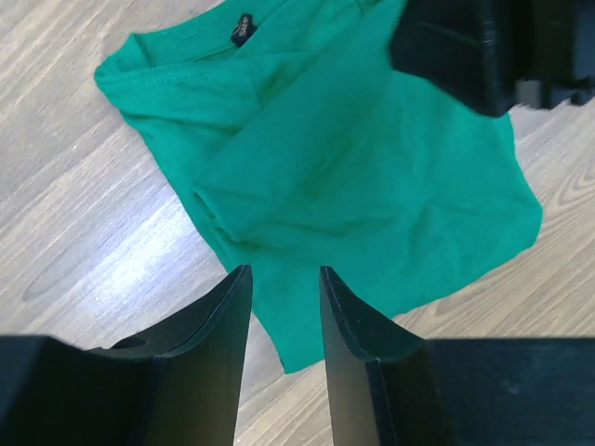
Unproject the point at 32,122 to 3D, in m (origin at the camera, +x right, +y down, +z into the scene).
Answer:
(-0.168, -0.066, 0.225)

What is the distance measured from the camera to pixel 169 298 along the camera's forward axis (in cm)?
25.3

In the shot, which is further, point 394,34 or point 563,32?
point 394,34

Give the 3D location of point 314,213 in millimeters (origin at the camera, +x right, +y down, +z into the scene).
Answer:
(9, -9, 229)

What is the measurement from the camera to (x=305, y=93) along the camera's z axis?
21.1 centimetres

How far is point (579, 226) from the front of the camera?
28.0cm

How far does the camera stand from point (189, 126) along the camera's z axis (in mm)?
216

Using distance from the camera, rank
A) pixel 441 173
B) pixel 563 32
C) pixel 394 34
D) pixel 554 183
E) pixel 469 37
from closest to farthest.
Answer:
pixel 563 32
pixel 469 37
pixel 394 34
pixel 441 173
pixel 554 183

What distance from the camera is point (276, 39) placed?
0.740 feet

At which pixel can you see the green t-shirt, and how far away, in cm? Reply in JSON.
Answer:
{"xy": [372, 177], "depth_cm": 23.5}

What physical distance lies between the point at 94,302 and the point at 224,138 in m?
0.14

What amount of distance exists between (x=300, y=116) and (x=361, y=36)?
0.205ft

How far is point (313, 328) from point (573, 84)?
183 millimetres

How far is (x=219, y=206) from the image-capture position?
179mm

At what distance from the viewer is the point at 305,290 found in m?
0.23

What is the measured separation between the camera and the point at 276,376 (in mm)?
271

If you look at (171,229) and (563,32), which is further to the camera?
(171,229)

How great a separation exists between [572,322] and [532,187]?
0.395 ft
